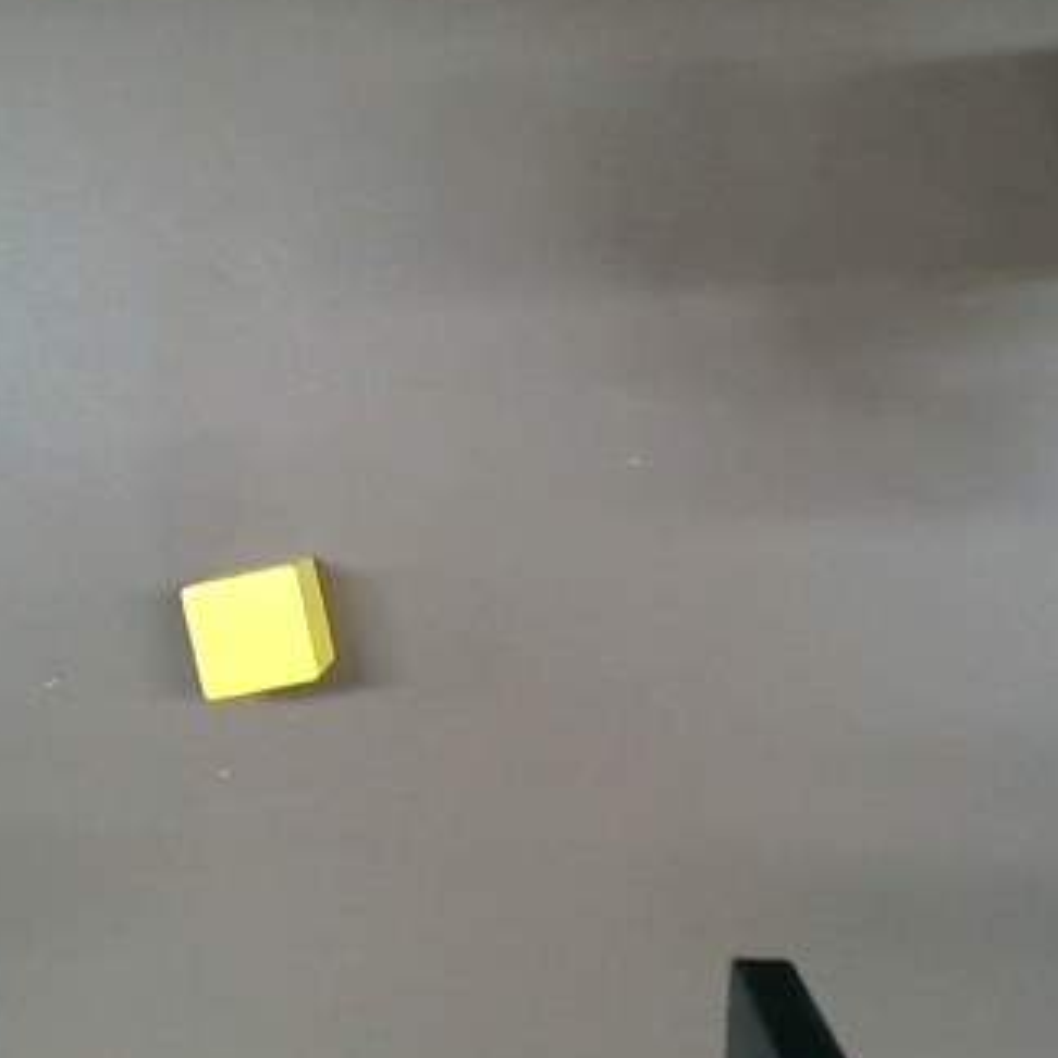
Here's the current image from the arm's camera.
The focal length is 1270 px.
how wide the yellow block at (259, 622) is? I need it in cm.
6
How far does the yellow block at (259, 622) lie from the point of view of this shot? I need it in cm.
53
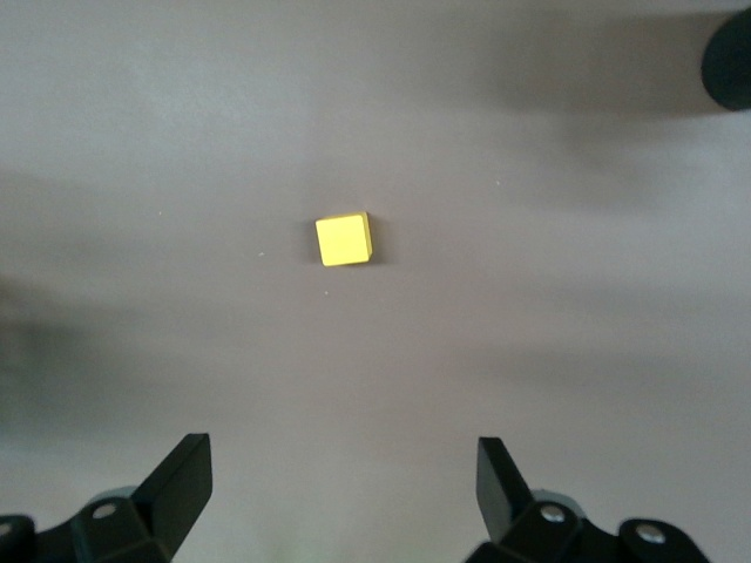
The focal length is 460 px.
How far does the yellow block at (345, 243) lie from the point of view of this shot? I need it in cm.
48
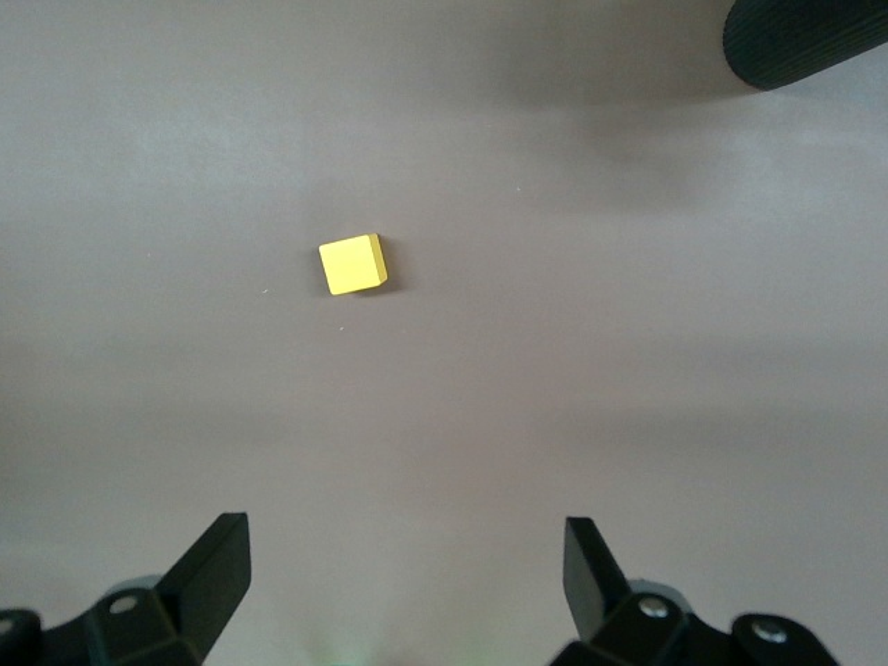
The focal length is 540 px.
How far does the yellow block at (353, 262) lie from the point of view of this shot? I need it in cm.
51
